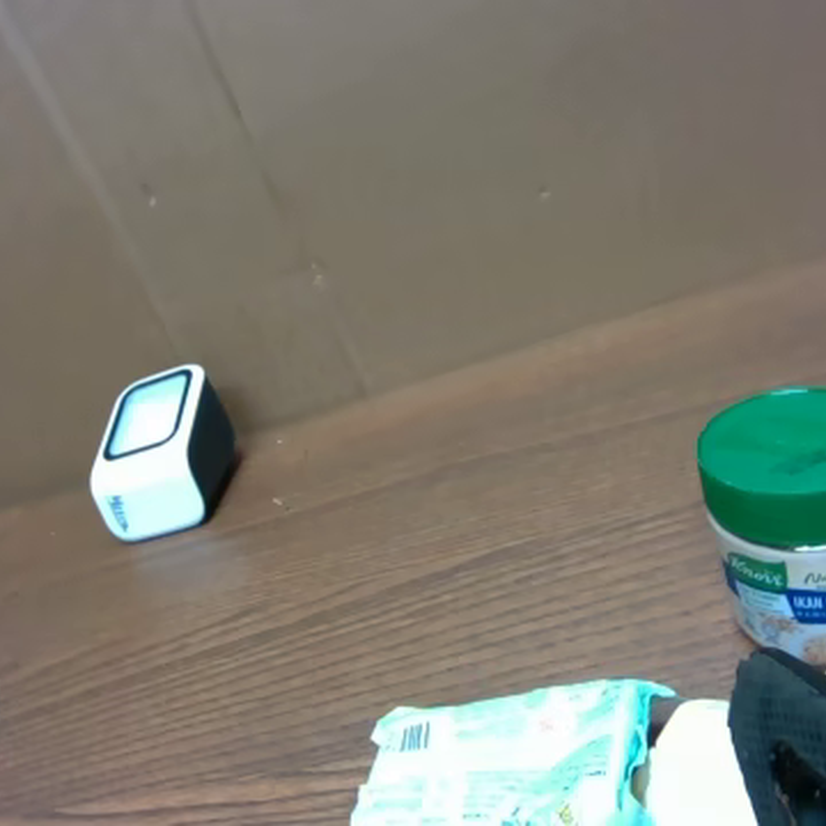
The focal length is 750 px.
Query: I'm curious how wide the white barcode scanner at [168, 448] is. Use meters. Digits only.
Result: 0.121
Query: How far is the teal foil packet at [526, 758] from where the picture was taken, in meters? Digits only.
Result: 0.259
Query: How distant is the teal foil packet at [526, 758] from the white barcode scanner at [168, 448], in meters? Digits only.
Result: 0.373
